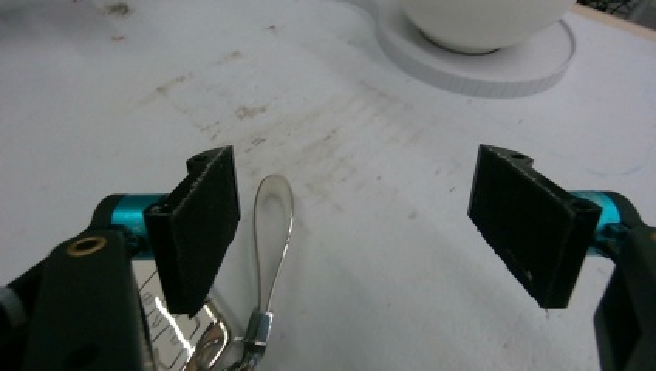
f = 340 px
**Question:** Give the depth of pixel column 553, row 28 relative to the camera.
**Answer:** About 29.5 cm.

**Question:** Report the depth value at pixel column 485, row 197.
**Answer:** About 10.6 cm.

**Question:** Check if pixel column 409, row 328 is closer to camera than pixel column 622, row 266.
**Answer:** No.

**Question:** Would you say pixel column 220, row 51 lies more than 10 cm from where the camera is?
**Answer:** Yes.

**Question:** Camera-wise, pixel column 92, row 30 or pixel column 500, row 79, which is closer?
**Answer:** Pixel column 500, row 79.

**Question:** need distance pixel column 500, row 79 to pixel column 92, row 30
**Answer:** About 35.1 cm.

